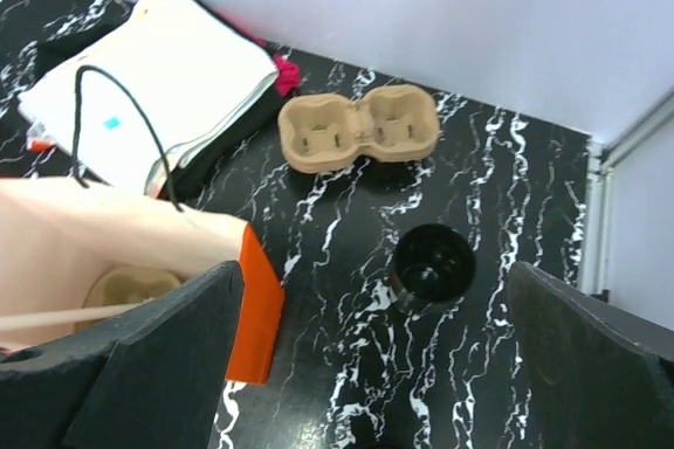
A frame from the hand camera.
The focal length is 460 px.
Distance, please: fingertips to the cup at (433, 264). Approx. 0.420 metres.
